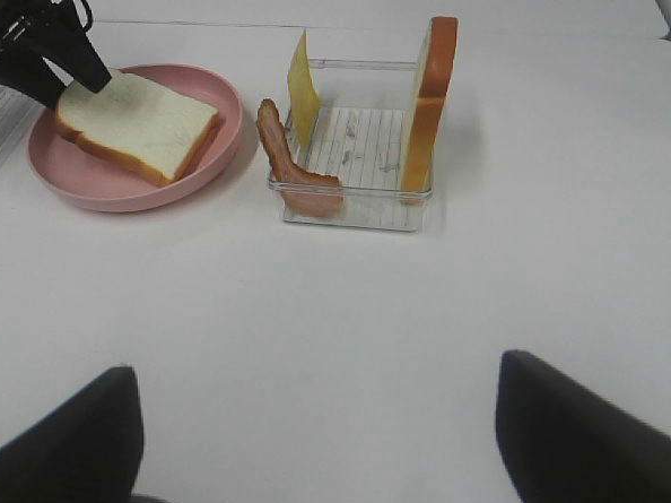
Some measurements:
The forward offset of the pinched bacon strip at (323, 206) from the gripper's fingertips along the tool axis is 13.7 inches.
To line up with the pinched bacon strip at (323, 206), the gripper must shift right.
